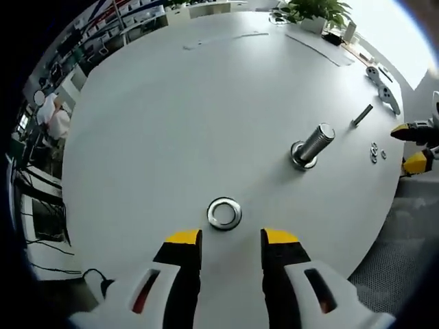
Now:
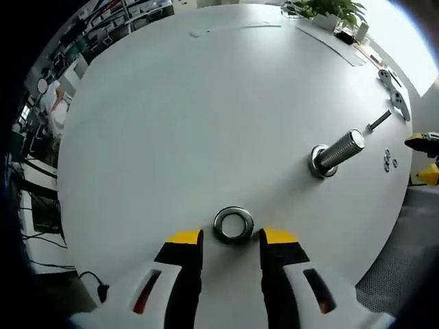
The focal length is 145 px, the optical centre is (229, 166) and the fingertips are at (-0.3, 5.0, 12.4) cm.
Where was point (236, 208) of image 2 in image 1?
[226, 198]
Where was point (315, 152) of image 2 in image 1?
[295, 147]
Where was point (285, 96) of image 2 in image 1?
[270, 100]
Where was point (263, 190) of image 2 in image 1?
[250, 183]
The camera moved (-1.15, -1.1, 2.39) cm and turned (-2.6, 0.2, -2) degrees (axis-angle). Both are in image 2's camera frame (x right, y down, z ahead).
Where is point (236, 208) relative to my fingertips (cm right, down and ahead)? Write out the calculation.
In image 1: (226, 198)
Lens distortion: small
With the camera's turn undone = (226, 198) rotated by (2.6, -0.2, 2) degrees = (225, 191)
Shift in y = 191 - 208 = -17 px
Pixels from centre = 191 - 166 = 25 px
Depth = (focal length * move down - pixels from centre * move ahead) / shift = (145 * (-1.1) - 25 * 2.39) / (-17) = (-159.5 - 59.75) / (-17) = -219.25 / (-17) = 12.9 cm
Right of the camera = (x - centre x) * depth / focal length = (236 - 229) * 12.9 / 145 = 0.6 cm
Down from the camera = (y - centre y) * depth / focal length = (208 - 166) * 12.9 / 145 = 3.7 cm
From the fingertips = (right, down, depth) - fingertips = (0.6, 3.7, 12.9) - (-0.3, 5.0, 12.4) = (0.9, -1.3, 0.5) cm
Would the fingertips close on that exact spot? maybe
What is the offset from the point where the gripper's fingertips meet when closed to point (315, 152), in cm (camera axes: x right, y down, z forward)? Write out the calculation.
In image 1: (295, 147)
Lens distortion: too large to triangulate
Depth ≈ 13.3 cm
Right of the camera ≈ 9.1 cm
Down from the camera ≈ -1.5 cm
From the fingertips = (right, down, depth) - fingertips = (9.1, -1.5, 13.3) - (-0.3, 5.0, 12.4) = (9.4, -6.5, 0.9) cm
Would the fingertips close on that exact spot? no
